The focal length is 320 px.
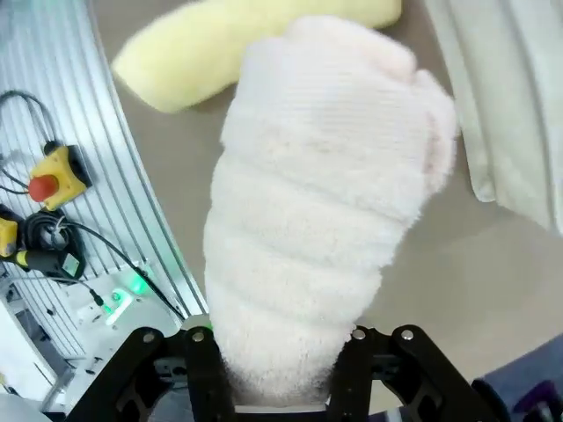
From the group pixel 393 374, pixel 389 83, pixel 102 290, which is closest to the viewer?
pixel 389 83

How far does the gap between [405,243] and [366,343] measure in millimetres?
240

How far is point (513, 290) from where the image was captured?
33.5cm

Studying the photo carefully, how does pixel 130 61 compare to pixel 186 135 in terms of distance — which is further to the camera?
pixel 186 135

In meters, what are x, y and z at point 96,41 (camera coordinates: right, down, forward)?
(-0.289, -0.272, 0.382)

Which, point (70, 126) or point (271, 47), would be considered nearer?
point (271, 47)

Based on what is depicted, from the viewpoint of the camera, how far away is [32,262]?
0.46 metres

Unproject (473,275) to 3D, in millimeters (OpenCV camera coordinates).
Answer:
(228, 70, 329)

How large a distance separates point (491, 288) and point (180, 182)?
1.265ft

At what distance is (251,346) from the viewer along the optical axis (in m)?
0.09

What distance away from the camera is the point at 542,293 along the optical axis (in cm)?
33.7

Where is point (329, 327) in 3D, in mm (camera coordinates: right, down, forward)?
(14, 34, 93)

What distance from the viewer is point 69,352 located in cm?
59.3

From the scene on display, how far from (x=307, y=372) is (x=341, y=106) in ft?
0.27

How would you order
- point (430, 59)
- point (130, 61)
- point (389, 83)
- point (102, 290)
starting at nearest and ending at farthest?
point (389, 83) → point (130, 61) → point (430, 59) → point (102, 290)

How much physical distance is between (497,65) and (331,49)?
193 mm

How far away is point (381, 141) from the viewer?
76 millimetres

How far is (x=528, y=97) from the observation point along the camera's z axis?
0.16 meters

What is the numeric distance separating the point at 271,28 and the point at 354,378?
215 mm

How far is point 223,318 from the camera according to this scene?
0.10m

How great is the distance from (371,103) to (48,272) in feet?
1.98

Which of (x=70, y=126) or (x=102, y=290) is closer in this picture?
(x=70, y=126)

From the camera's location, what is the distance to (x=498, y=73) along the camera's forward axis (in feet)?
0.60
